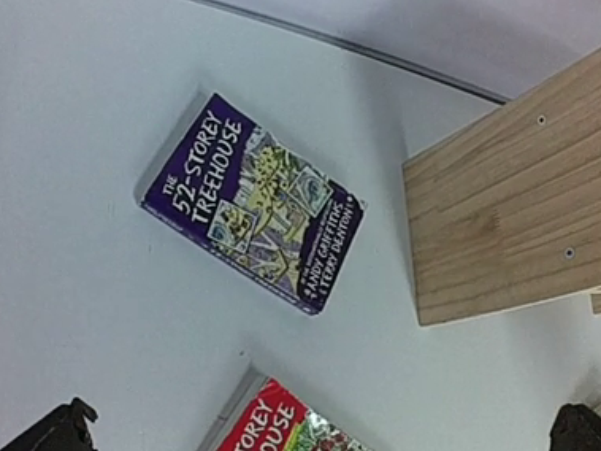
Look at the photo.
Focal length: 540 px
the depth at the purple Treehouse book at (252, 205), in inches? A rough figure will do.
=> Roughly 20 inches
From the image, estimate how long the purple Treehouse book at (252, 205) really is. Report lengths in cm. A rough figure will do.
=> Roughly 20 centimetres
